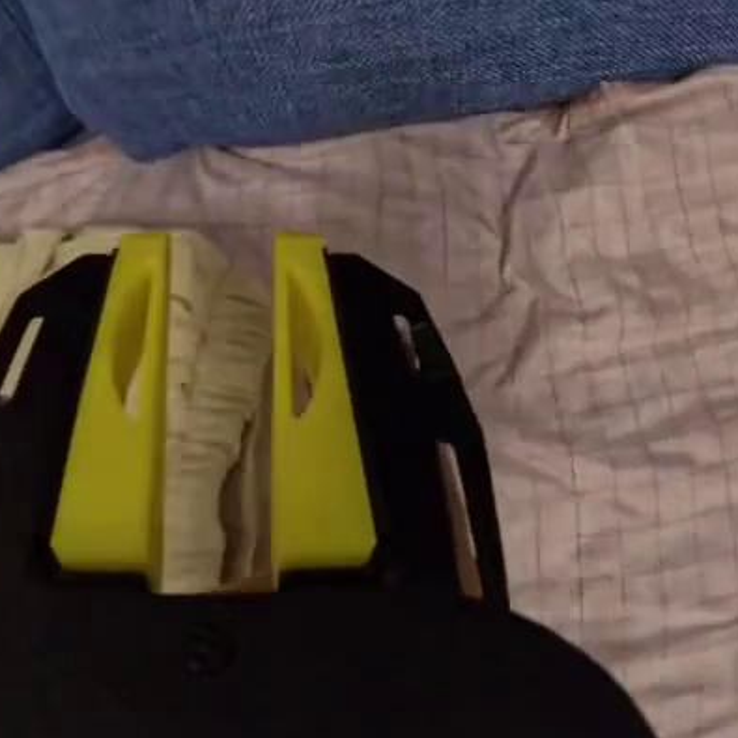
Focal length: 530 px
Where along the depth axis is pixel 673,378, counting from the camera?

From where the picture was taken, pixel 673,378 is about 267 millimeters away.

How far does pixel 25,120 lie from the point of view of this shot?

In camera coordinates, pixel 25,120 has a depth of 378 millimeters.

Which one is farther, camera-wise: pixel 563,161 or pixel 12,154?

Comparing pixel 563,161 with pixel 12,154, the object at greater depth is pixel 12,154.

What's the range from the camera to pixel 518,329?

Relative to the camera, pixel 518,329 sits at a depth of 291 millimeters.

